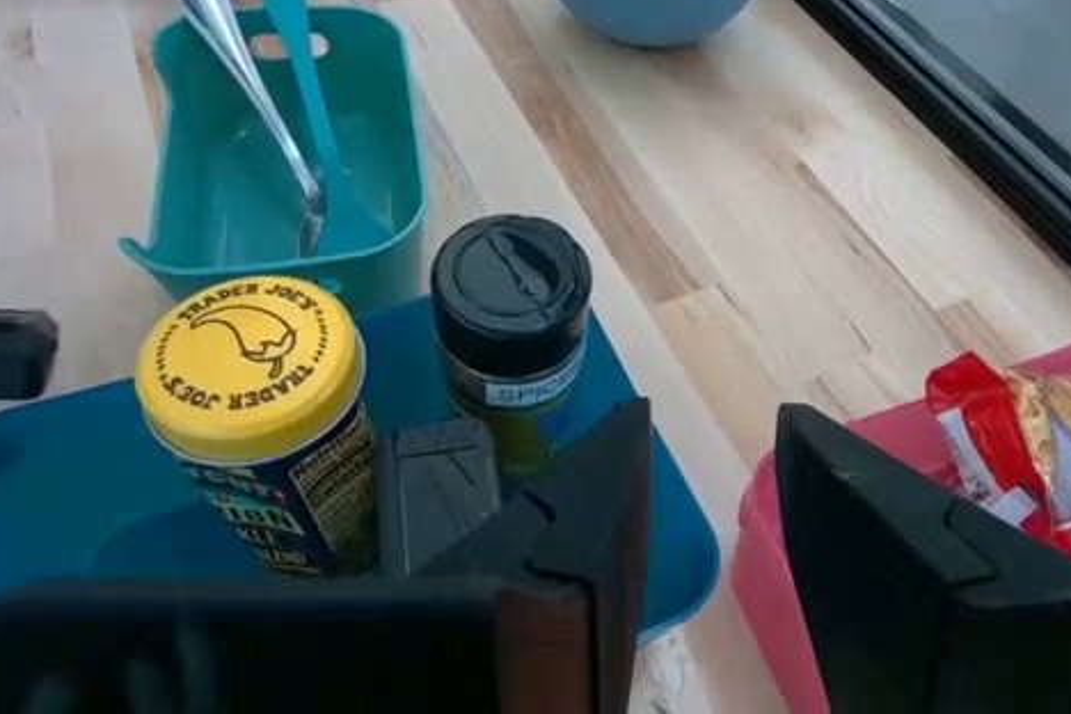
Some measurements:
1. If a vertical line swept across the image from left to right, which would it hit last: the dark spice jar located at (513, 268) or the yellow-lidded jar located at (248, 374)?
the dark spice jar
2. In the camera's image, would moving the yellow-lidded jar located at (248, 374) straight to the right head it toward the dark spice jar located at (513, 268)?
yes
